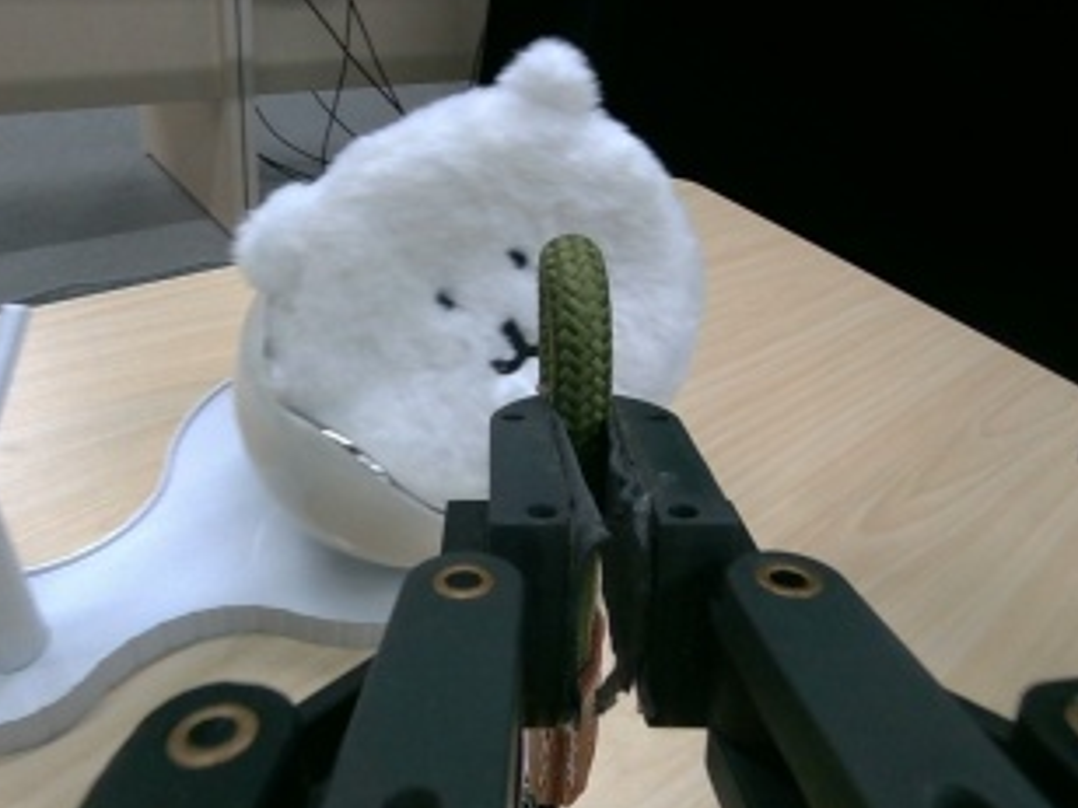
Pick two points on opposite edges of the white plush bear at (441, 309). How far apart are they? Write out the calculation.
Real size ≈ 14.1 cm
Endpoints: (277, 400), (669, 184)
Apparent size = √((669 − 277)² + (400 − 184)²) = 448 px
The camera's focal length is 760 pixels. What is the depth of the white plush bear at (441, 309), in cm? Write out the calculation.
Depth = focal length × real size / apparent size = 760 × 14.1 / 448 = 23.9 cm
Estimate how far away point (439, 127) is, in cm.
21.9
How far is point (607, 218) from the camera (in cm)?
24.3
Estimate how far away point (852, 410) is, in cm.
45.1
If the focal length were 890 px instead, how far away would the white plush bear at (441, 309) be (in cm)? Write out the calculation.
Depth = focal length × real size / apparent size = 890 × 14.1 / 448 = 28.0 cm
